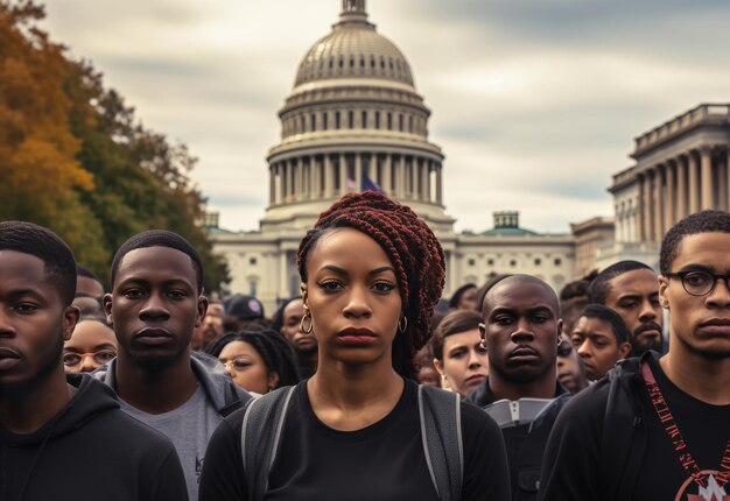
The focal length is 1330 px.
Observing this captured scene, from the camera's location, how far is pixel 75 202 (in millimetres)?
39688

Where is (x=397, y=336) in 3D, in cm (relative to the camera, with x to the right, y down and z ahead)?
(12, 31, 480)

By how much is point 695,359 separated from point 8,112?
32.1 m

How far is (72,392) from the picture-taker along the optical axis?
4426 millimetres

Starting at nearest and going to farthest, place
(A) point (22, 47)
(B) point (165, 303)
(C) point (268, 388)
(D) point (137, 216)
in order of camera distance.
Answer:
(B) point (165, 303) → (C) point (268, 388) → (A) point (22, 47) → (D) point (137, 216)

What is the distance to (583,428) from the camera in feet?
14.6

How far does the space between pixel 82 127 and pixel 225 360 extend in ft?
126

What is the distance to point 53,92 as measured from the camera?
1479 inches

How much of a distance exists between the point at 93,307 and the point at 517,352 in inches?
161

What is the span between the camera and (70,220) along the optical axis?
37844 millimetres

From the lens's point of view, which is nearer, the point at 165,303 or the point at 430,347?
the point at 165,303

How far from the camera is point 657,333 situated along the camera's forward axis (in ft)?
30.1

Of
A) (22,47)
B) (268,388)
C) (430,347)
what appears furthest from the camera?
(22,47)

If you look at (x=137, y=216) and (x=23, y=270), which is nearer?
(x=23, y=270)

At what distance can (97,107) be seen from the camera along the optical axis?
52.1 meters

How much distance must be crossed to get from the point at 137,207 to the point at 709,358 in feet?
151

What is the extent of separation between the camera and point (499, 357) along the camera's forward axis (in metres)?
6.63

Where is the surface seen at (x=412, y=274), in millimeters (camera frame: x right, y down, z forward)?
(163, 82, 4598)

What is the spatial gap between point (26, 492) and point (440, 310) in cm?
1169

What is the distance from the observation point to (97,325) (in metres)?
7.70

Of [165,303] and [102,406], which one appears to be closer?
[102,406]

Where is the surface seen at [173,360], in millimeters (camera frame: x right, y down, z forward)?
(-814, 468, 5656)

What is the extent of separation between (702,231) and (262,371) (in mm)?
3923
